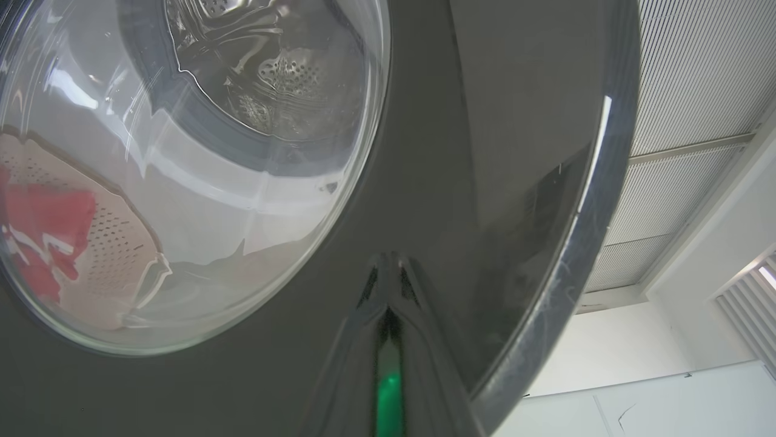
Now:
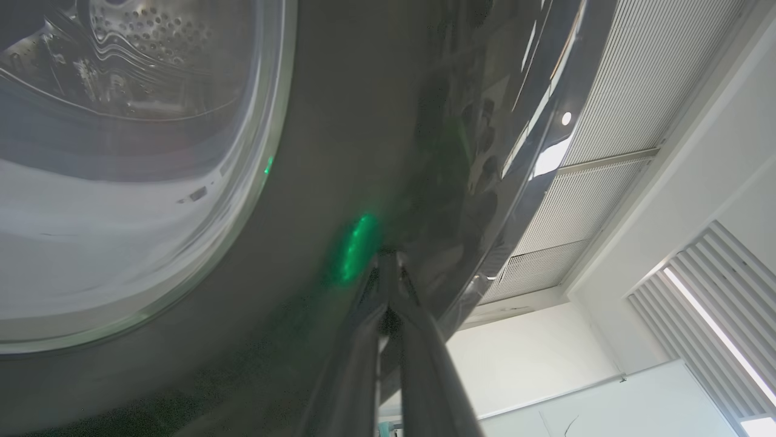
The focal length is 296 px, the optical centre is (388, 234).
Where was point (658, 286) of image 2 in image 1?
[751, 287]
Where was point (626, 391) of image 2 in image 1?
[690, 386]
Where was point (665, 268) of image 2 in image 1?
[761, 267]
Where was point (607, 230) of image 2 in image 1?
[694, 224]
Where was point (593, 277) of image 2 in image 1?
[677, 274]
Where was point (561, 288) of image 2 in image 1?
[639, 287]
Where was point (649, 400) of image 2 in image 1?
[715, 397]
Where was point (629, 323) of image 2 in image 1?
[716, 325]
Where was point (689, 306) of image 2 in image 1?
out of view
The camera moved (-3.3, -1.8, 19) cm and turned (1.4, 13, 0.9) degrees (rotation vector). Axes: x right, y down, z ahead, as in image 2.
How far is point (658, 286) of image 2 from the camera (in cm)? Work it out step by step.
In image 1: (751, 287)
Lens distortion: too large to triangulate
Depth ≈ 198.4 cm
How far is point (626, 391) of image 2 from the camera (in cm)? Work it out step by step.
In image 1: (690, 386)
Lens distortion: too large to triangulate
Depth ≈ 122.8 cm
